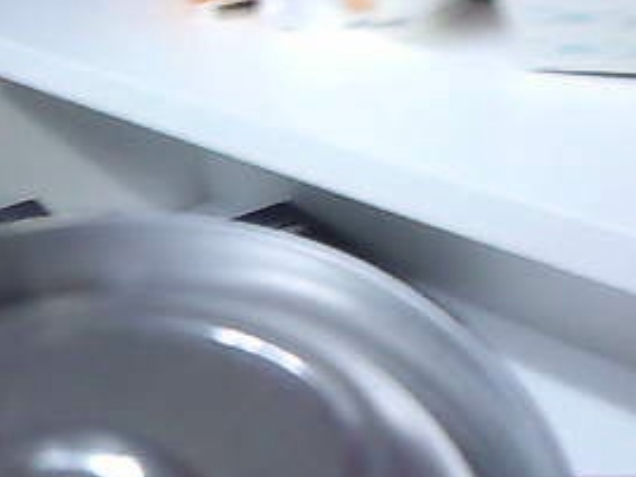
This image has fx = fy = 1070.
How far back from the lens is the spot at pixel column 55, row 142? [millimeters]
572 mm
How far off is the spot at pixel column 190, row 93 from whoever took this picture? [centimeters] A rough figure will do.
39 cm
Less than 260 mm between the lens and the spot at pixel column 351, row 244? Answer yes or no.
no
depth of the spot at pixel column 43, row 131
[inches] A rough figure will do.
22 in
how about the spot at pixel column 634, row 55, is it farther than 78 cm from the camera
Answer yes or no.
no
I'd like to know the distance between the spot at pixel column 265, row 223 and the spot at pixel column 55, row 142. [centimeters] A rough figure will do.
12 cm
